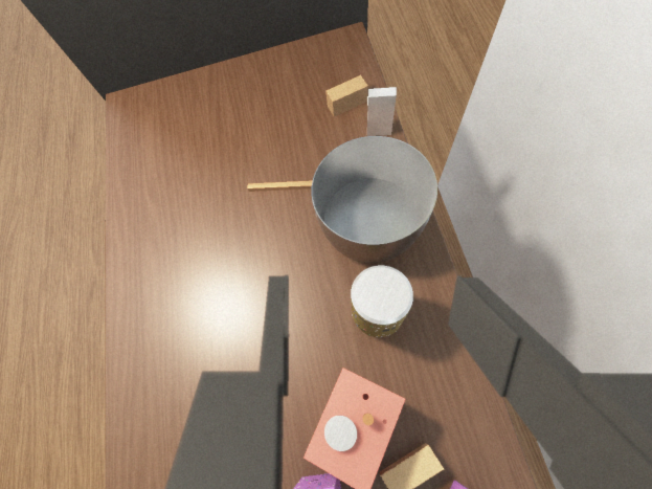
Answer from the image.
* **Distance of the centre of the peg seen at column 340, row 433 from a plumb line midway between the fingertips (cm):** 7.2cm
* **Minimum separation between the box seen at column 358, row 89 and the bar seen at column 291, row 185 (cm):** 14.3cm
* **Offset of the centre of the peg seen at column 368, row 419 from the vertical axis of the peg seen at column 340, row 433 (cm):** 3.5cm
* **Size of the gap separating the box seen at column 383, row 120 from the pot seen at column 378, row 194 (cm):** 7.8cm
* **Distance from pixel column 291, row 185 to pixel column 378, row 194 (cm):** 14.5cm
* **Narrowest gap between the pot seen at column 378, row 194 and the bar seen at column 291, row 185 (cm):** 3.4cm
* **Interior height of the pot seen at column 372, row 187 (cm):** 9.8cm
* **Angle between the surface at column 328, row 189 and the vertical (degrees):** 9 deg
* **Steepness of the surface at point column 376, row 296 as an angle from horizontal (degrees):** 0 deg
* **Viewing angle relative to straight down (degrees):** 22 deg
